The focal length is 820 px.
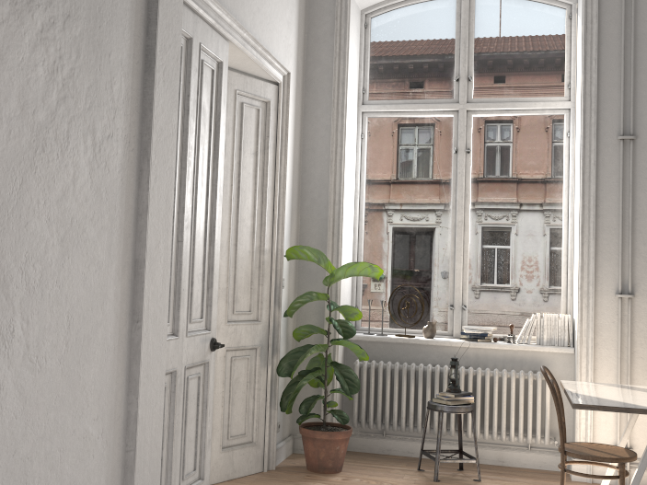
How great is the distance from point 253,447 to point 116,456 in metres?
2.29

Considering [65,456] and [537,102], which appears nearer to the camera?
[65,456]

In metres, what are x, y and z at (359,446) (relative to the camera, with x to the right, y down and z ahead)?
(0.29, 1.66, 6.70)

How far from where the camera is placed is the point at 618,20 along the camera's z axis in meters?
6.18

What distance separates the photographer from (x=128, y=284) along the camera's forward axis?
3.65 m

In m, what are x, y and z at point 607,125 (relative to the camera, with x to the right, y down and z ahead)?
(2.11, -0.87, 6.16)

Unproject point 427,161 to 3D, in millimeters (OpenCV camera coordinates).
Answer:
(878, -687, 6946)

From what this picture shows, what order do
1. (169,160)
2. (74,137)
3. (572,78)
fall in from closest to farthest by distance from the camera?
(74,137) → (169,160) → (572,78)

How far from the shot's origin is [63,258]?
3092mm

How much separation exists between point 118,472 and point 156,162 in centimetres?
144

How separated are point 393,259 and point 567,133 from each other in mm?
1738

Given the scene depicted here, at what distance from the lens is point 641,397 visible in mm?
4914

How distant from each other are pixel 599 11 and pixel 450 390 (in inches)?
120

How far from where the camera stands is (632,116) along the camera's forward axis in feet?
20.0

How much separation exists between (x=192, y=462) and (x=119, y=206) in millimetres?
1766

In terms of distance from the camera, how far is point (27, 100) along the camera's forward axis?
282 centimetres

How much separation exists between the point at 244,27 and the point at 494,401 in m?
3.39

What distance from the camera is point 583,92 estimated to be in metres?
6.19

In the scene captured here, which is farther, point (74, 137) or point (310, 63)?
point (310, 63)

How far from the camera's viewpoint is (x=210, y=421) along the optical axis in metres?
4.81

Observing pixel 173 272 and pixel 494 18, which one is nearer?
pixel 173 272

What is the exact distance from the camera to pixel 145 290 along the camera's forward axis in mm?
3828

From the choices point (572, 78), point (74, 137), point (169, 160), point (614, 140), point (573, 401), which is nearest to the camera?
point (74, 137)
